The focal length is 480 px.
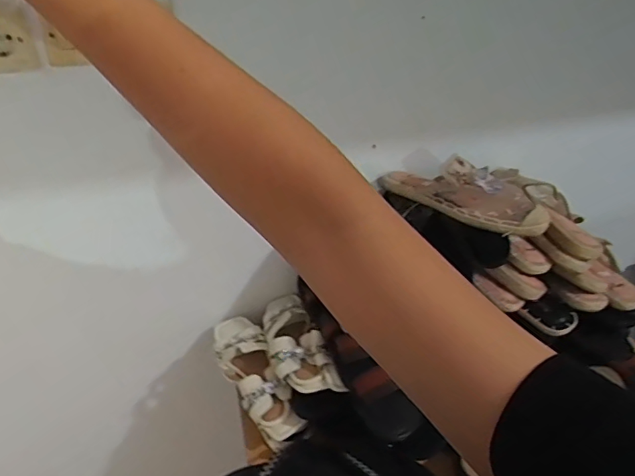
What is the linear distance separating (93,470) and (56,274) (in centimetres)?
64.8

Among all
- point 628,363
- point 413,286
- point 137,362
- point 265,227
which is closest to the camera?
point 413,286

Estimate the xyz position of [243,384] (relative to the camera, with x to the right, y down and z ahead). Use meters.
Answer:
(-0.124, 0.248, 0.806)

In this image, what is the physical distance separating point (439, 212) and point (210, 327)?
50.1 cm

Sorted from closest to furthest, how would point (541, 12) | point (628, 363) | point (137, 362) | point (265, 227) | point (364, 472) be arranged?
point (265, 227) < point (541, 12) < point (364, 472) < point (628, 363) < point (137, 362)

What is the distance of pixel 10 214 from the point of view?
72.2cm

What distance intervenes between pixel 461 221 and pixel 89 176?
1.897ft

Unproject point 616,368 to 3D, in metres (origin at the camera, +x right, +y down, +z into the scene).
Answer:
(0.510, 0.224, 0.818)

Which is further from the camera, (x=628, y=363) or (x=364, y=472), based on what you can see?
(x=628, y=363)

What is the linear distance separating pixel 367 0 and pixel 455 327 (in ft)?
2.265

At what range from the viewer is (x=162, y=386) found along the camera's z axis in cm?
100.7

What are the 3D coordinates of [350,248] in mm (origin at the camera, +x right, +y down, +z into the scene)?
(18, 6, 266)

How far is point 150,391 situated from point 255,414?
0.347 m

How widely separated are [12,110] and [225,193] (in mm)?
534

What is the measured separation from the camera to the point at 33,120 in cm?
66.4

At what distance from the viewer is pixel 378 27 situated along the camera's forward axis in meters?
0.840

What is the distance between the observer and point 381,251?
10.26 inches

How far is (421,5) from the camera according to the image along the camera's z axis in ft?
2.459

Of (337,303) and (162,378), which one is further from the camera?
(162,378)

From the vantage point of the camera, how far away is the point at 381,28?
83.9 cm

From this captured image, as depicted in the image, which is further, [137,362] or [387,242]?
[137,362]

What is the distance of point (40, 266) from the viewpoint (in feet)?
2.570

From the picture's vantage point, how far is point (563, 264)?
0.764 meters
